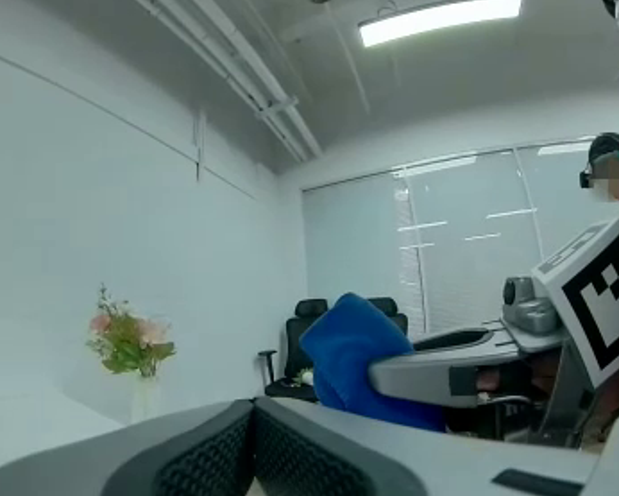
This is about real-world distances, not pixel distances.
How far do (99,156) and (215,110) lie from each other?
4.121 feet

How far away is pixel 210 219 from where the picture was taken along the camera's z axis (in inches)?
71.90

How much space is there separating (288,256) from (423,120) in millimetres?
1891

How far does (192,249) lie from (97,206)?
666mm

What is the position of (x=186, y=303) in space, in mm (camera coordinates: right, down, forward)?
(-736, 335, 1501)

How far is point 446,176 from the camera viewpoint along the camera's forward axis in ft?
8.00

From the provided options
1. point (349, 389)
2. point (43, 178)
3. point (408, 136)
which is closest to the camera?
point (349, 389)

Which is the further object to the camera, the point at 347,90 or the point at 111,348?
the point at 347,90

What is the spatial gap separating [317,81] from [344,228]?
65.81 inches

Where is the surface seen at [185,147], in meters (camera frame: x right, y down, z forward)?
(-0.823, -0.709, 1.682)

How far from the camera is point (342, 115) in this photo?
2825mm

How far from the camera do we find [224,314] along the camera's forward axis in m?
1.82

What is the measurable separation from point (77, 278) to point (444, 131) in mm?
3019

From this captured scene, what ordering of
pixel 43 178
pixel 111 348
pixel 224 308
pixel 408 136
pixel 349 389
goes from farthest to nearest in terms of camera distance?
pixel 408 136, pixel 224 308, pixel 43 178, pixel 111 348, pixel 349 389

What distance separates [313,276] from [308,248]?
29.6cm

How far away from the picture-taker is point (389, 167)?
2.60 meters

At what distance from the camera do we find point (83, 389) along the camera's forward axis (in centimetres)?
80.2

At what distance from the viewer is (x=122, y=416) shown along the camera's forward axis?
0.94m

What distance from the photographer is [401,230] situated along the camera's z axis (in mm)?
2515

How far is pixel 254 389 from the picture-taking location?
2028mm

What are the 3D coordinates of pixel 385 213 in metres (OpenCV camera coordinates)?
(0.714, -0.320, 2.580)

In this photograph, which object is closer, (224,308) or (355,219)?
(224,308)
